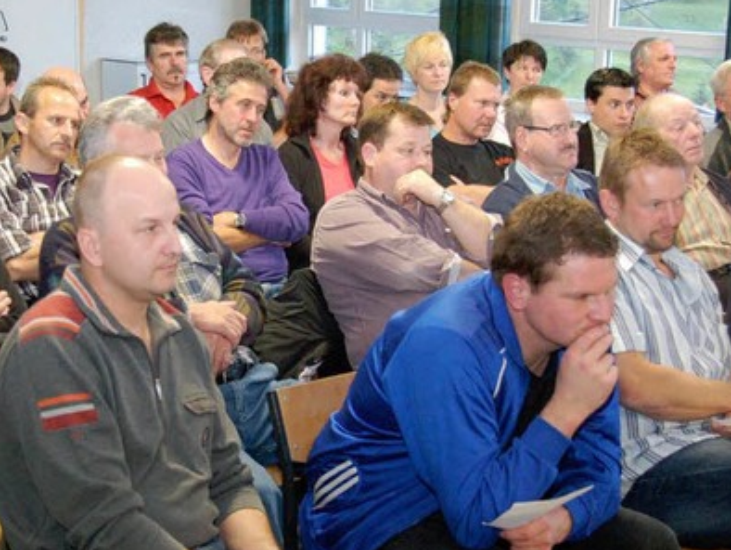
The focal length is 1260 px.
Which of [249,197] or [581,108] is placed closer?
[249,197]

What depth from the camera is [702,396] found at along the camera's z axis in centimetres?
267

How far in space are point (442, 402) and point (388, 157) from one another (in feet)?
4.65

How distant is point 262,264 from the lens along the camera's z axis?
4020 millimetres

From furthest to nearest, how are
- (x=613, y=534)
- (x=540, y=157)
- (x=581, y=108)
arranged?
(x=581, y=108), (x=540, y=157), (x=613, y=534)

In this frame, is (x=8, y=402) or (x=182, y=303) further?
(x=182, y=303)

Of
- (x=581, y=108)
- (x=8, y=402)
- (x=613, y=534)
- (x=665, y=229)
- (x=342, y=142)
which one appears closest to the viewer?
(x=8, y=402)

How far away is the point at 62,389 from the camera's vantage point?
1.92 metres

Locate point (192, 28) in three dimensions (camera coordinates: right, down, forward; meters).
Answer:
(-1.28, -1.81, 9.25)

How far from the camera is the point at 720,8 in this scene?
21.6ft

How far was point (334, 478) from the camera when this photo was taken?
2319 millimetres

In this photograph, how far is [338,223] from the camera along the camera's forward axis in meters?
3.28

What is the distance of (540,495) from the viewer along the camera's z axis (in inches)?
85.4

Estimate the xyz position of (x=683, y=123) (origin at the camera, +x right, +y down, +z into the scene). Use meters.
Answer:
(1.00, -0.48, 4.05)

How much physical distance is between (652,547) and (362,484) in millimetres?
550

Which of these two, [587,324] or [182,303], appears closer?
[587,324]

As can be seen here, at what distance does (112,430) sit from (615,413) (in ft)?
3.18

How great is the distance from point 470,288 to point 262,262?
182 cm

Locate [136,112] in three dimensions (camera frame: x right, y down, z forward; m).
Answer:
(-0.59, -0.42, 3.21)

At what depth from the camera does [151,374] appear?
2.06 metres

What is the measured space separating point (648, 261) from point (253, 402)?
38.2 inches

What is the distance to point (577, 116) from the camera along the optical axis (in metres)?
7.36

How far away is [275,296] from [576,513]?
1570 millimetres
